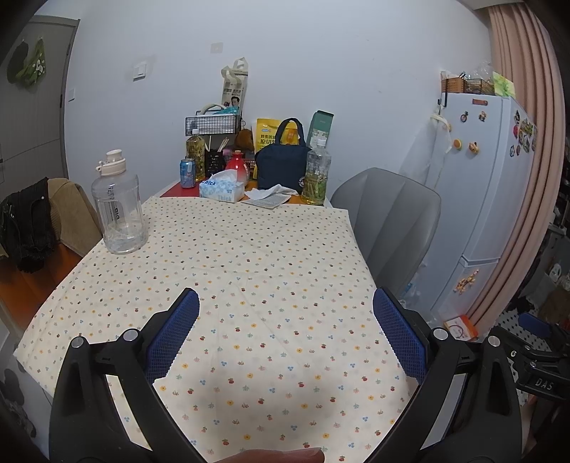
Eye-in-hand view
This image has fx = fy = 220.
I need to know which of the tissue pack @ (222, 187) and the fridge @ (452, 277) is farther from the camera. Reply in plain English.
Seen from the camera, of the tissue pack @ (222, 187) and the fridge @ (452, 277) the further one is the fridge.
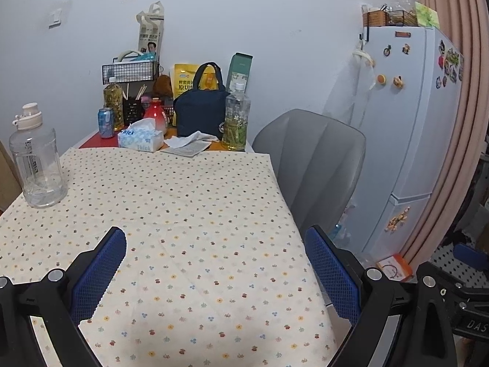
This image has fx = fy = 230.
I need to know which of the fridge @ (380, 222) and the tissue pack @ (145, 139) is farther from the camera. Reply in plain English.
Seen from the camera, of the fridge @ (380, 222) and the tissue pack @ (145, 139) the further one is the fridge.
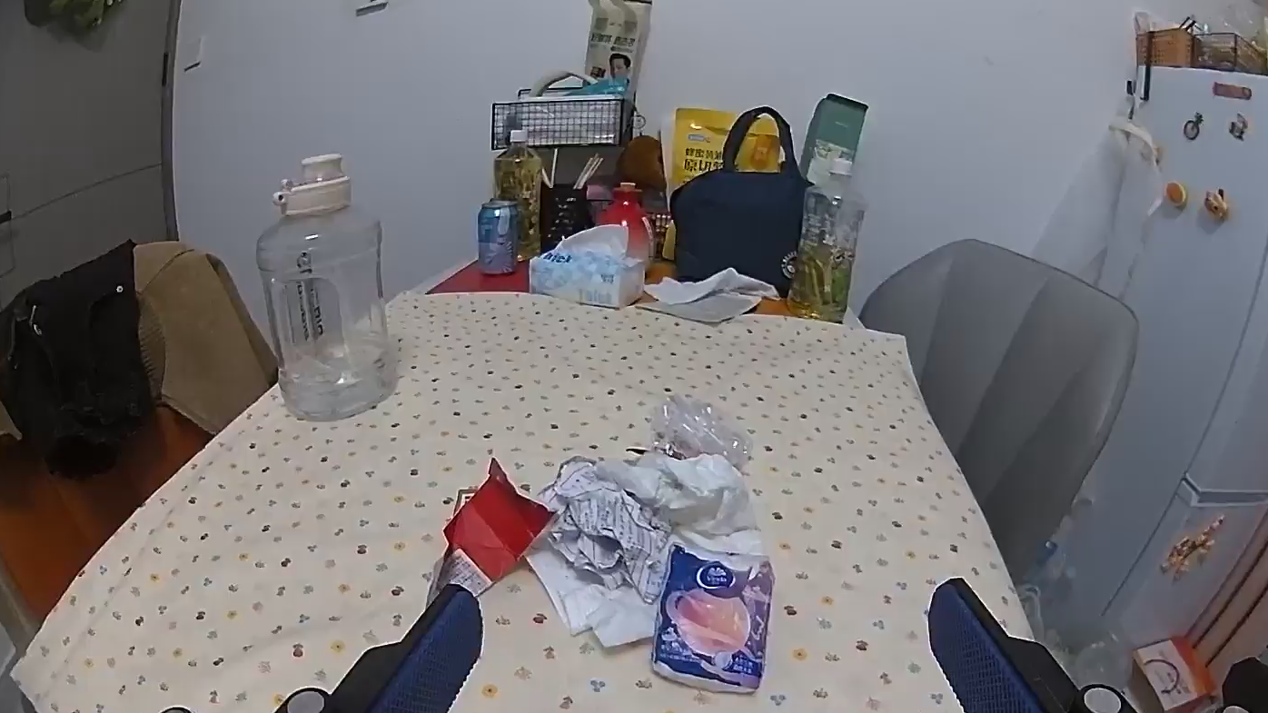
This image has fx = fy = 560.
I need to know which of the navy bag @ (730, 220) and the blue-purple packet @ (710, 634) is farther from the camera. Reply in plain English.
Seen from the camera, of the navy bag @ (730, 220) and the blue-purple packet @ (710, 634) the further one is the navy bag.
